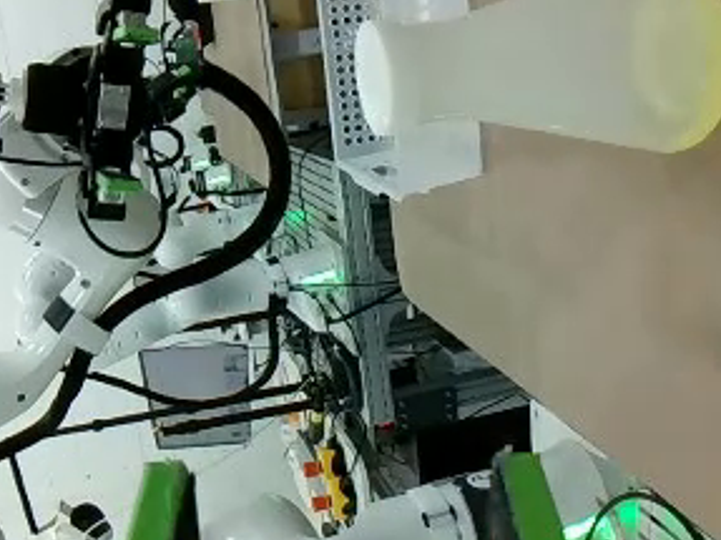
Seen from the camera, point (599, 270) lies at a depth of 0.577 meters.
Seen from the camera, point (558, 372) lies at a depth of 0.662 meters.
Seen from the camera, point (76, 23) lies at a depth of 4.277 meters.
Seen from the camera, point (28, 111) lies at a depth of 0.600 meters.
